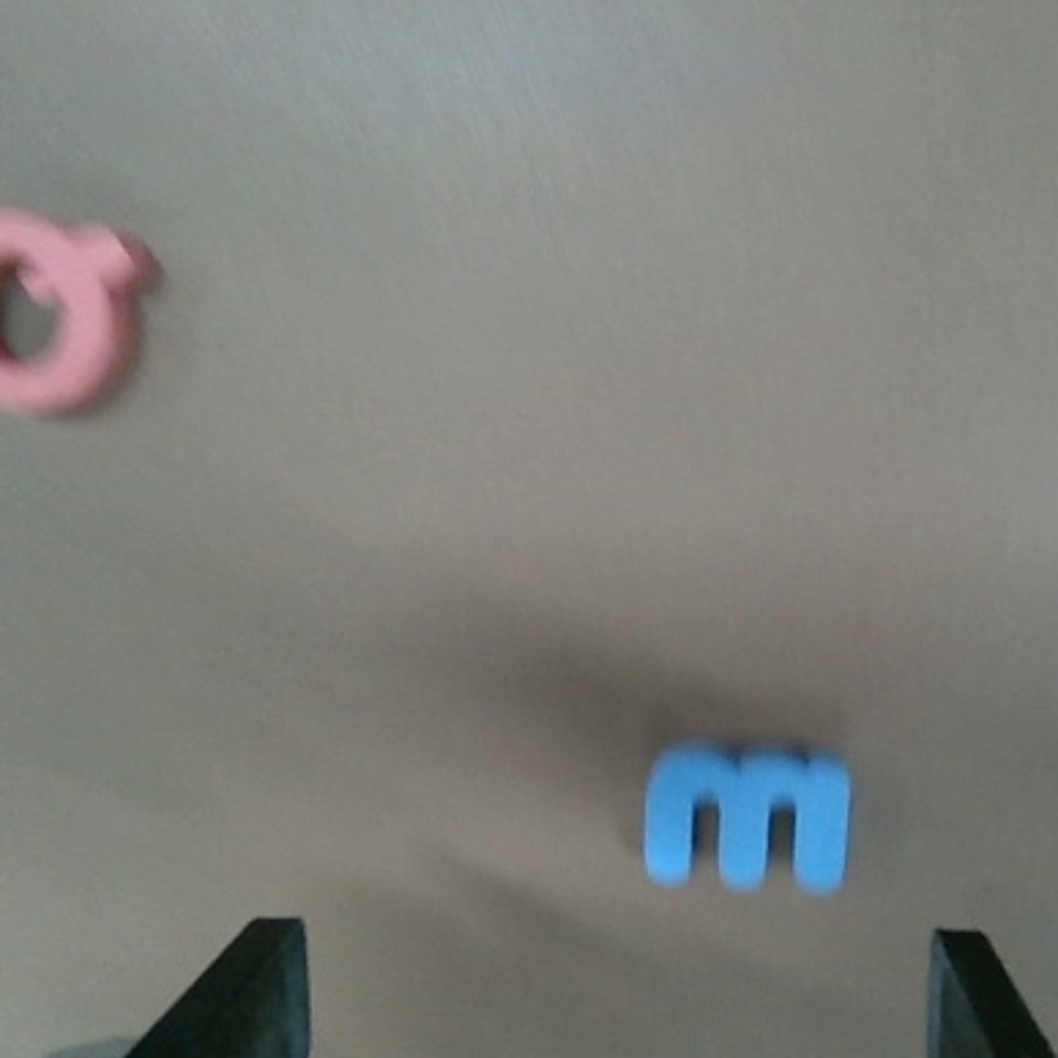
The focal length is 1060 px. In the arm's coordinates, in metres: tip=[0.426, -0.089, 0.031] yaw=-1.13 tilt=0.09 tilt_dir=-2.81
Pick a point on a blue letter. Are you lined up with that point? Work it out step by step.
Blue letter: at (747, 816)
Where the gripper would land: (635, 864)
Offset right in the picture ≈ 0.022 m
Offset up in the picture ≈ 0.013 m
Picture right, in the arm's axes = (cos(yaw), sin(yaw)) = (cos(-1.13), sin(-1.13)) = (0.427, -0.904)
Picture up, in the arm's axes = (-sin(yaw), cos(yaw)) = (0.904, 0.427)
Move = offset right · picture right + offset up · picture up = 0.022 · (0.427, -0.904) + 0.013 · (0.904, 0.427) = (0.021, -0.014) m
Target = tip + move = (0.426, -0.089) + (0.021, -0.014) = (0.447, -0.103) m
Distance to move = √(0.021² + (-0.014)²) = 0.025 m
Lined up (within 0.02 m)? 0.025 ≥ 0.02, so no
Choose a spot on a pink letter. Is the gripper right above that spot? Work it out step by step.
Pink letter: at (25, 313)
Where the gripper would land: (635, 864)
Offset right in the picture ≈ -0.102 m
Offset up in the picture ≈ 0.105 m
Picture right, in the arm's axes = (cos(yaw), sin(yaw)) = (cos(-1.13), sin(-1.13)) = (0.427, -0.904)
Picture up, in the arm's axes = (-sin(yaw), cos(yaw)) = (0.904, 0.427)
Move = offset right · picture right + offset up · picture up = -0.102 · (0.427, -0.904) + 0.105 · (0.904, 0.427) = (0.051, 0.137) m
Target = tip + move = (0.426, -0.089) + (0.051, 0.137) = (0.477, 0.048) m
Distance to move = √(0.051² + 0.137²) = 0.146 m
Lined up (within 0.02 m)? 0.146 ≥ 0.02, so no
